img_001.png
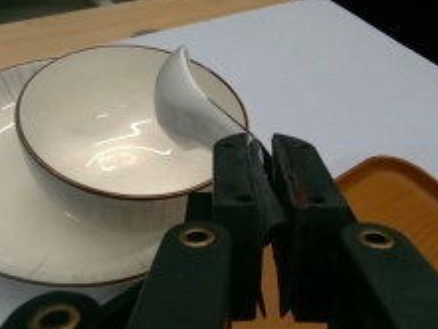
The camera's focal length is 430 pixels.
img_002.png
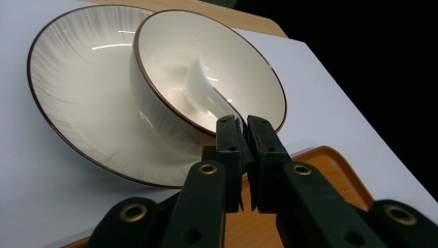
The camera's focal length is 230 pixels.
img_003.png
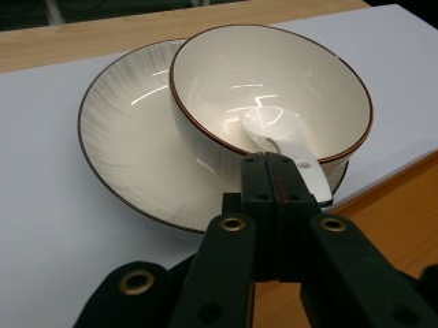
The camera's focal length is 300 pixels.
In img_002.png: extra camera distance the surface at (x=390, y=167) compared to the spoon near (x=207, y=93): 198mm
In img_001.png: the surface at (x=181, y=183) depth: 240mm
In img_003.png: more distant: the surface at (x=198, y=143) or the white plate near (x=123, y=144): the white plate near (x=123, y=144)
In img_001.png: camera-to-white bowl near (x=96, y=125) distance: 251mm
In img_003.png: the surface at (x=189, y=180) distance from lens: 196mm
